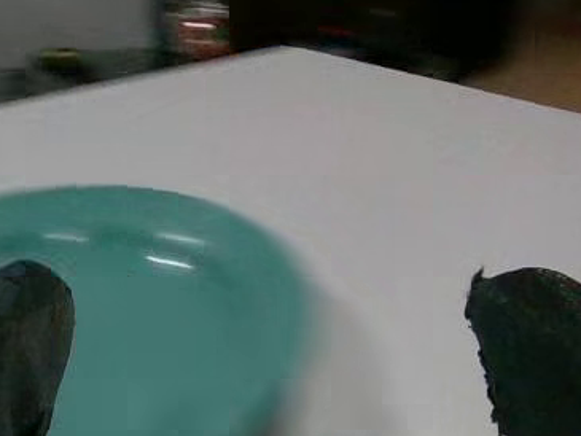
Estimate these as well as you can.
The estimated depth of the surface at (58, 307) from the camera is 93 mm.
The surface at (46, 382) is at a depth of 86 mm.
Between the surface at (268, 307) and the surface at (102, 221), the lens is nearest to the surface at (268, 307).
The camera is separated from the surface at (236, 271) by 295 mm.
